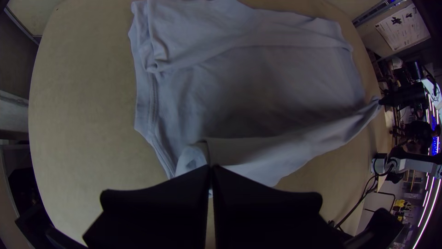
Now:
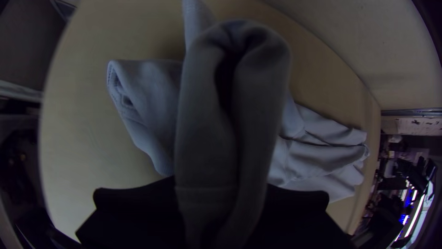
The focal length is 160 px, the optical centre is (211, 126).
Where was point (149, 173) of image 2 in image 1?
[79, 72]
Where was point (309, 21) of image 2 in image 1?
out of view
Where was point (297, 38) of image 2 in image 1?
out of view
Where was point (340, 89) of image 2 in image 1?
out of view
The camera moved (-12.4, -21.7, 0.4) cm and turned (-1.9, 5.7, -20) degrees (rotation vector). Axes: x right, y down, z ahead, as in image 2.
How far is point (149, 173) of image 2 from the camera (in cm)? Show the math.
Same point in image 1: (79, 72)
Lens distortion: too large to triangulate
Depth ≈ 15.7 cm
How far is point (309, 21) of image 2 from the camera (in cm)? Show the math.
Same point in image 1: out of view, so can't triangulate
Depth ≈ 23.1 cm
